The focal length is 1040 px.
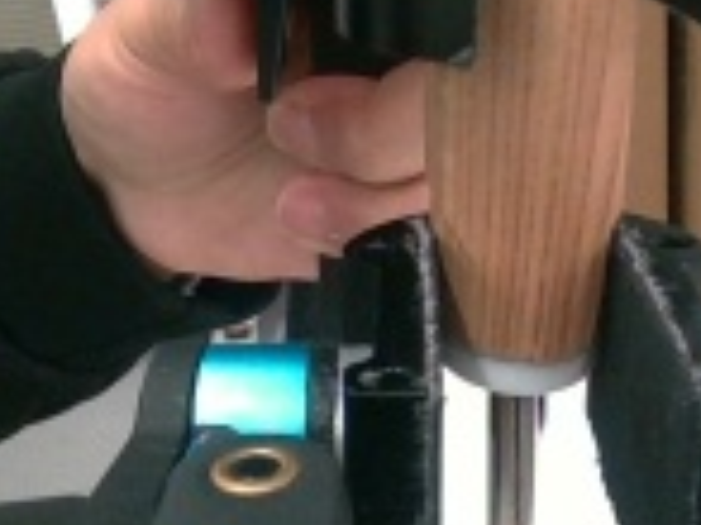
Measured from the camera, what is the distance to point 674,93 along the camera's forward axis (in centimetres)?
174.3

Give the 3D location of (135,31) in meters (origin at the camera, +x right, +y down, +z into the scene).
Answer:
(-0.046, -0.050, 0.226)

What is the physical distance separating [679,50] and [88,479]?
3.877 feet

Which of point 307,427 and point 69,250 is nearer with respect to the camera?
point 307,427

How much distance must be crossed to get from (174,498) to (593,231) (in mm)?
52

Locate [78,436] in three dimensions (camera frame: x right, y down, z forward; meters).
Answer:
(-0.462, 0.298, 1.797)

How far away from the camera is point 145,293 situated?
0.28m

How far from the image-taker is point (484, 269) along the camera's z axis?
0.10 meters

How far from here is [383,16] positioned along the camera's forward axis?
0.352ft

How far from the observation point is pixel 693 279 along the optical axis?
0.09 meters

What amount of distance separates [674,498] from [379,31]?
2.18 inches

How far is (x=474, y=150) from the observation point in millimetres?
99

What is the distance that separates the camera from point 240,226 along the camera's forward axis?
0.26m

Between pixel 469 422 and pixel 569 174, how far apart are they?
42.9 cm

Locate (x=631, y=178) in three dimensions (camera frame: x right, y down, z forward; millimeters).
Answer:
(489, -145, 1771)

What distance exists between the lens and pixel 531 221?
0.10 meters

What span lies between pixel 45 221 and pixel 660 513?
0.21m

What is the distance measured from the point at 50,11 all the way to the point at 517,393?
7.961 feet

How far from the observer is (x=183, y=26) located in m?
0.21
